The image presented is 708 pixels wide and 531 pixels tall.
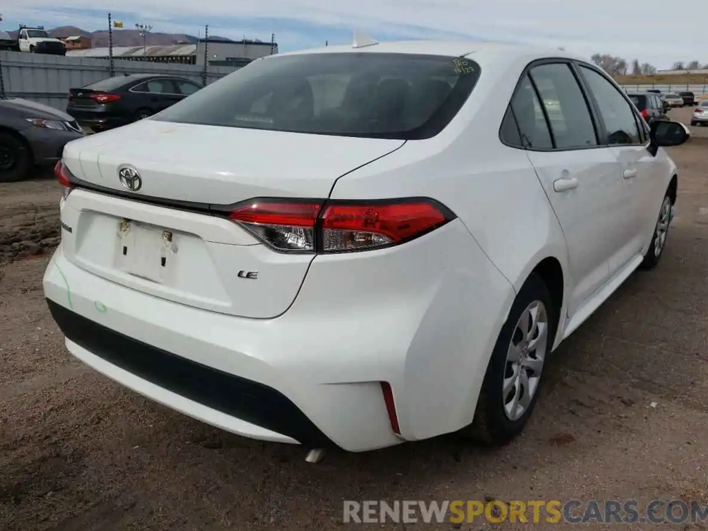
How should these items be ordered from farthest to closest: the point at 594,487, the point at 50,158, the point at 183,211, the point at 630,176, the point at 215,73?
the point at 215,73 → the point at 50,158 → the point at 630,176 → the point at 594,487 → the point at 183,211

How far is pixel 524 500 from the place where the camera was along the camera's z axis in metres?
2.40

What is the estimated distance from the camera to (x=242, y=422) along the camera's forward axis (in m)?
2.08

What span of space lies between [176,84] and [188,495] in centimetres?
1351

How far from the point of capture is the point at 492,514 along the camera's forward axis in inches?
91.7

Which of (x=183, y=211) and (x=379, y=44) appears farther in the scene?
(x=379, y=44)

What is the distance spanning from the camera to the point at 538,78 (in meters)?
2.93

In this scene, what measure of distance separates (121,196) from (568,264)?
1.87m

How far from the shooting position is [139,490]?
2.42 metres

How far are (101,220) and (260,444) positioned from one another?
1.12 metres

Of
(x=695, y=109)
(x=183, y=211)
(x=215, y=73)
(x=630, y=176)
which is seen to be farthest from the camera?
(x=695, y=109)

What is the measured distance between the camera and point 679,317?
13.9 feet

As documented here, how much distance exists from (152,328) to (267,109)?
1.00m

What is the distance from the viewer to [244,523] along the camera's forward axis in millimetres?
2258

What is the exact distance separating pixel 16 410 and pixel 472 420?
2.02m

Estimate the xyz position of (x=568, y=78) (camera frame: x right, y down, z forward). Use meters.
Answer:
(1.10, -0.96, 3.32)

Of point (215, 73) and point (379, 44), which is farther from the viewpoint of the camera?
point (215, 73)

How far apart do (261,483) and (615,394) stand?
1.80m

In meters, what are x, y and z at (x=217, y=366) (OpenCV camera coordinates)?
(-0.43, 0.32, 2.02)

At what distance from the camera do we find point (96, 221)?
2395 mm

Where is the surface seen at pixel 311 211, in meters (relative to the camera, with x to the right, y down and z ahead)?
(-0.12, -0.16, 1.89)

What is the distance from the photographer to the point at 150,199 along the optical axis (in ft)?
7.03
